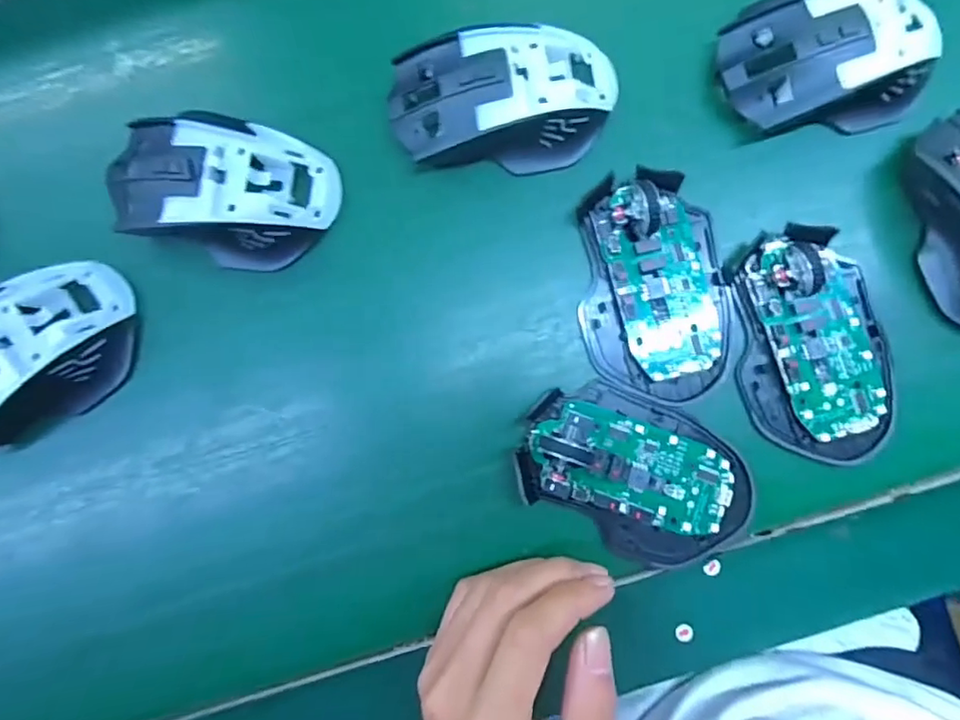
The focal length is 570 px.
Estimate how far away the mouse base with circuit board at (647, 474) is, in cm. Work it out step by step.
Edges: (530, 409), (738, 531)
Physical size ≈ 11.6 cm
Size in pixels = sqrt((738 - 530)^2 + (531 - 409)^2) = 241 px
Depth = focal length * physical size / size in pixels = 570 * 11.6 / 241 = 27.4 cm
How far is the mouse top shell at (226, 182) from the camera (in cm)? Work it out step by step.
Edges: (118, 155), (331, 225)
Physical size ≈ 11.3 cm
Size in pixels = sqrt((331 - 118)^2 + (225 - 155)^2) = 224 px
Depth = focal length * physical size / size in pixels = 570 * 11.3 / 224 = 28.8 cm
